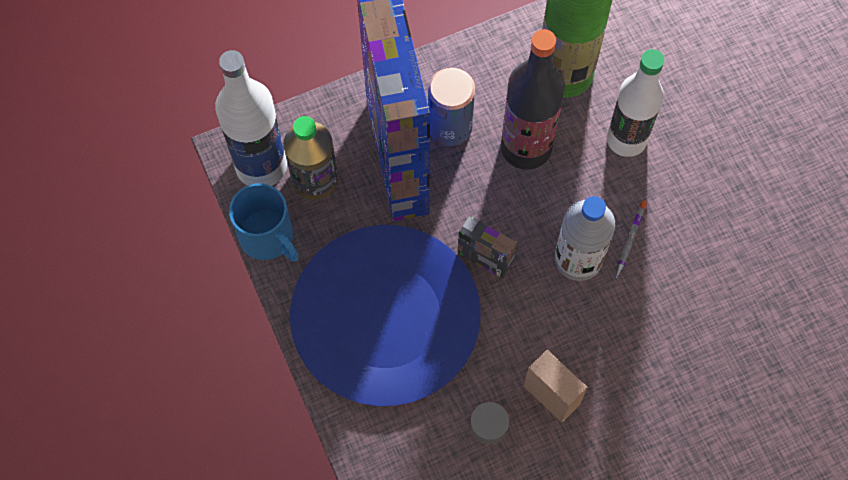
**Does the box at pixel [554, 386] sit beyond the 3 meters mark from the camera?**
nope

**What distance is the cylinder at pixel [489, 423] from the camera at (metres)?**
1.67

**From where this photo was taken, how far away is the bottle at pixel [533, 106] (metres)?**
1.67

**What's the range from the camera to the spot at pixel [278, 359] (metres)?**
2.42

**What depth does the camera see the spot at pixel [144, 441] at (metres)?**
2.36

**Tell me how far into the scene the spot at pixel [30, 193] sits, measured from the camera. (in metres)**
2.56

